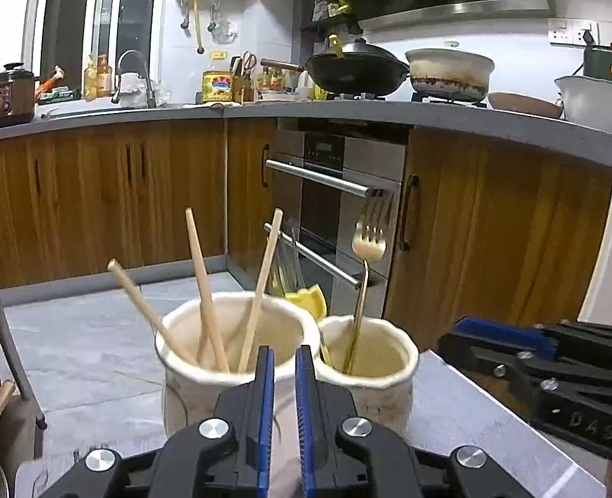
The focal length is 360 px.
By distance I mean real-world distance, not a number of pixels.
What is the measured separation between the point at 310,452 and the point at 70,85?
2.280 m

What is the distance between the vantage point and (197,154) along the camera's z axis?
4.950ft

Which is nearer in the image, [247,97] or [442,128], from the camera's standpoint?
[442,128]

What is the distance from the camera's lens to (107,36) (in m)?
1.638

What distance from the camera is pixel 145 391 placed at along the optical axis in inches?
37.40

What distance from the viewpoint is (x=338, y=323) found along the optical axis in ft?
0.872

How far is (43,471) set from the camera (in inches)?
7.25

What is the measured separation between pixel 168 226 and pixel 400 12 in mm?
1353

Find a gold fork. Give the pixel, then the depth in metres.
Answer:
[368, 243], 0.289 metres

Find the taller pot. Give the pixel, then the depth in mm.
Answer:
(195, 393), 151 mm

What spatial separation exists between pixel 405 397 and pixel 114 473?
7.85 inches

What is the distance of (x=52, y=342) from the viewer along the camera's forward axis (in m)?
1.084

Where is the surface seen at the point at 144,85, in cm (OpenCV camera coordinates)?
(-84.7, -89.3, 168.0)

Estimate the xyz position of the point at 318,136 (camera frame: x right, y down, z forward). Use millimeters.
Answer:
(35, -300, 941)

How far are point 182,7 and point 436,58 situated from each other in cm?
164.4

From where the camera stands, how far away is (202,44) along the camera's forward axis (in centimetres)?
182.0

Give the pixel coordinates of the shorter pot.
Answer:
[373, 373]

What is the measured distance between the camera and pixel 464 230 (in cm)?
59.3

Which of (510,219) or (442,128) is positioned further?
(442,128)

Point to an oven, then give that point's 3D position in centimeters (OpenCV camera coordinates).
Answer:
(332, 214), at (6.8, -8.9, 93.8)

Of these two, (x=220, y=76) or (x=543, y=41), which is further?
(x=220, y=76)
